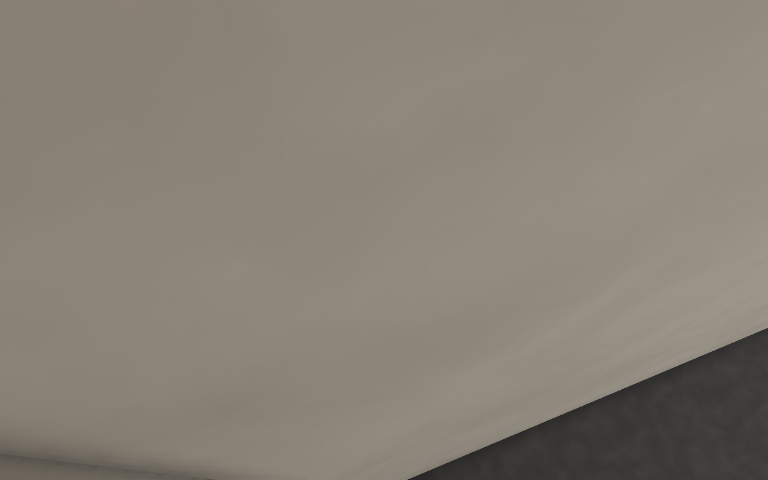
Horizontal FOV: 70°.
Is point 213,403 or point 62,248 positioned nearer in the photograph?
point 62,248

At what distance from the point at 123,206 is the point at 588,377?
952mm

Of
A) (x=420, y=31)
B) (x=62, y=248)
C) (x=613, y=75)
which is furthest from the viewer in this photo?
(x=613, y=75)

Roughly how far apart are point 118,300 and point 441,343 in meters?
0.281

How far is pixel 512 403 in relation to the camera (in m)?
0.909

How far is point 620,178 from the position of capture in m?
0.301

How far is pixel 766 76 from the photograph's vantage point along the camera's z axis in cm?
26.2

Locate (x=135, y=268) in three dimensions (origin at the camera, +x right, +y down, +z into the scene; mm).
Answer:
(-95, 11, 210)

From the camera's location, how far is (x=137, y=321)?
0.244m

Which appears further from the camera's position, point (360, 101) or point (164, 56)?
point (360, 101)

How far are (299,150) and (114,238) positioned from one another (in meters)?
0.071

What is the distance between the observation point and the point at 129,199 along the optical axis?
0.177 m

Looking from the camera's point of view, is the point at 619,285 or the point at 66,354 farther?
the point at 619,285

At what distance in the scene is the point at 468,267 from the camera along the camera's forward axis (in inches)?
13.05

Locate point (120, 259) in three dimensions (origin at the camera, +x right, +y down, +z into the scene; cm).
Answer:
(-9.7, 0.7, 20.2)

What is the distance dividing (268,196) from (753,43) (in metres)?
0.212

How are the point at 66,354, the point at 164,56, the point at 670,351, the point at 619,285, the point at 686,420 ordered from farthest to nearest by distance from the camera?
the point at 686,420 → the point at 670,351 → the point at 619,285 → the point at 66,354 → the point at 164,56

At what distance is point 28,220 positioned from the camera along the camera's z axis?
0.554ft

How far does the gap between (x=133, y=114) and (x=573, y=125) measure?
17.4cm

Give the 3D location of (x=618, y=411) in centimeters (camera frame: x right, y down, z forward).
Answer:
(59.9, 43.8, 140.7)

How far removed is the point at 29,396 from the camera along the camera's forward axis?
0.268 meters

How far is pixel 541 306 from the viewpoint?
0.465 m

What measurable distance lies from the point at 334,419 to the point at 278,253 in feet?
1.147
